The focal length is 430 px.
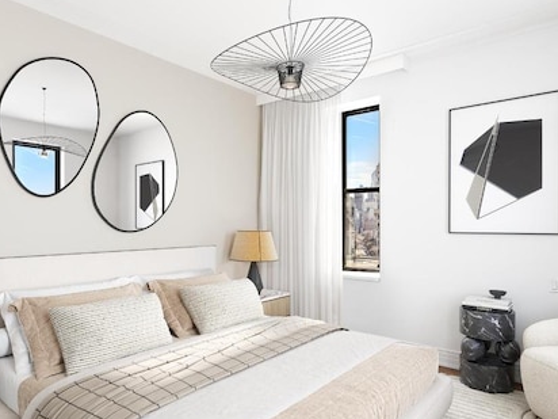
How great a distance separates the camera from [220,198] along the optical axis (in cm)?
432

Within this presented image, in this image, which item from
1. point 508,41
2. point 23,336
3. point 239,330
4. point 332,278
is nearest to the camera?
point 23,336

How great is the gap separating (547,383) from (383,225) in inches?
73.4

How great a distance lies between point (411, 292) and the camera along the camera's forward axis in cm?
390

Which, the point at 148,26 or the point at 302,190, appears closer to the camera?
the point at 148,26

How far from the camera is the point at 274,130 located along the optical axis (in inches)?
184

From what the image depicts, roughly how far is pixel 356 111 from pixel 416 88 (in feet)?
2.35

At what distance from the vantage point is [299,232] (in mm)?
4448

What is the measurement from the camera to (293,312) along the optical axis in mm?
4468

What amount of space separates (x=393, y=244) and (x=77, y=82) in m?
2.99

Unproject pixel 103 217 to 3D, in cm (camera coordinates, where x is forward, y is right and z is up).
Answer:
(331, -138, -7)

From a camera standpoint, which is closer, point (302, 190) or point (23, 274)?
point (23, 274)

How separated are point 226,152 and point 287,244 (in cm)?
116

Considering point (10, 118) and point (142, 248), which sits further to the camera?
point (142, 248)

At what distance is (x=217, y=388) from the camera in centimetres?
191

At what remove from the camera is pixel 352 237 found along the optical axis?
447cm

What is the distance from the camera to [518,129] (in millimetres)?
3414

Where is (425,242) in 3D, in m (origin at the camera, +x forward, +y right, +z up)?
(3.84, 1.31, -0.30)

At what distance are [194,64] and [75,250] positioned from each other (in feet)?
6.52

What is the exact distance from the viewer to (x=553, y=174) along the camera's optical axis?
10.7 ft

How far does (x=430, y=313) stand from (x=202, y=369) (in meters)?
2.43

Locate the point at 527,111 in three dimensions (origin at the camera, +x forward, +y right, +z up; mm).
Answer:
(3386, 1912, 745)

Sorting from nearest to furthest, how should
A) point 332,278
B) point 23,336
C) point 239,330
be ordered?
point 23,336 < point 239,330 < point 332,278
